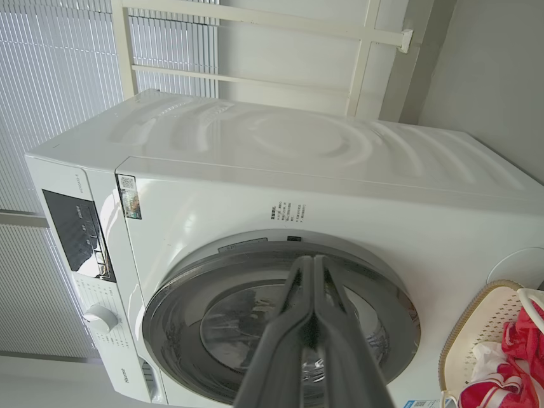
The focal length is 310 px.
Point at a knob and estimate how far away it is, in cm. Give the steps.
Location: (98, 318)
Endpoints: (88, 308), (110, 330)
Apparent span = √((110 - 88)² + (330 - 308)²) = 31 px
Physical span ≈ 5.6 cm
Distance = focal length · physical span / apparent span = 310 · 5.6 / 31 = 56.0 cm
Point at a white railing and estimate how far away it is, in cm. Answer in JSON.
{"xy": [296, 25], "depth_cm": 106.1}
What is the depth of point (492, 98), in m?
0.72
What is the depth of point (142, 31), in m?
1.11
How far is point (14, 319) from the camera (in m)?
1.88
